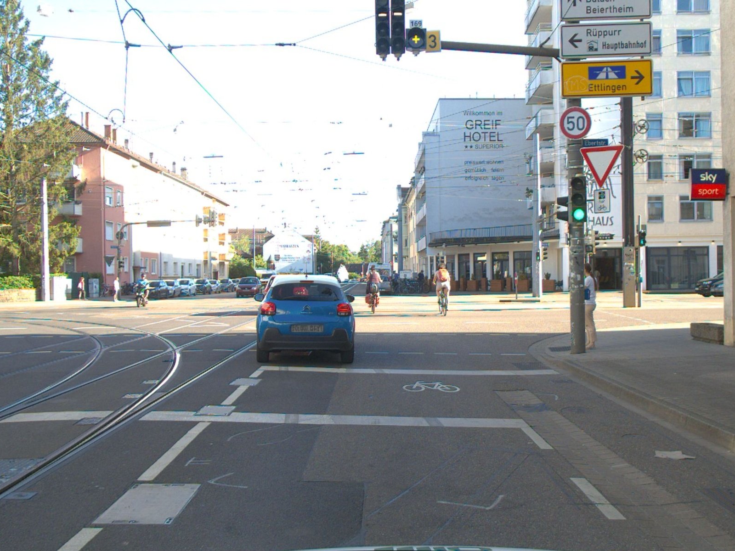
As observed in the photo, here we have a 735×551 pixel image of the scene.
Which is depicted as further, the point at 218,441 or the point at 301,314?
the point at 301,314

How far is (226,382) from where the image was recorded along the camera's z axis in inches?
420

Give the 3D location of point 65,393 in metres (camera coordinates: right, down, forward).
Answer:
(-3.94, 1.46, 9.83)

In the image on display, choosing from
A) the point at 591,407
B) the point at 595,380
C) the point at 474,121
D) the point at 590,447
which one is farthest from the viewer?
the point at 474,121

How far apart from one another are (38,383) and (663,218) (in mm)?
48827

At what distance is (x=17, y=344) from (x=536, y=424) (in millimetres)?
13953

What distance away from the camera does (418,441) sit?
281 inches

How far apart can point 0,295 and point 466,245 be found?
1326 inches

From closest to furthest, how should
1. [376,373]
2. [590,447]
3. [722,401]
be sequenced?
[590,447], [722,401], [376,373]

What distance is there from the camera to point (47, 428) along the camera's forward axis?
761cm

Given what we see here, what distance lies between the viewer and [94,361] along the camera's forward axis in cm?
1362

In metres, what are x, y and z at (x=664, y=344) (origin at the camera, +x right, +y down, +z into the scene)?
(5.85, 1.29, 14.41)

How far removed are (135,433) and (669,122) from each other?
169 feet

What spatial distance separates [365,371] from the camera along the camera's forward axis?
1206 cm

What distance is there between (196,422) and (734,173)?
1056cm

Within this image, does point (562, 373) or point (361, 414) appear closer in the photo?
point (361, 414)

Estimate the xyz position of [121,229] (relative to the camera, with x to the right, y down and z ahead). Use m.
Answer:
(-21.59, -3.83, 65.87)

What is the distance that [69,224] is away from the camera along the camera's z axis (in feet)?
181

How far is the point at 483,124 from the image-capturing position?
211ft

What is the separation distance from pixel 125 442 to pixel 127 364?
658 centimetres

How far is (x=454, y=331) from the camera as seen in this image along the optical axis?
19.7m

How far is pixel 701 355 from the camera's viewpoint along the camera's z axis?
12095 mm

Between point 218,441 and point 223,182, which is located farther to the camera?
point 223,182
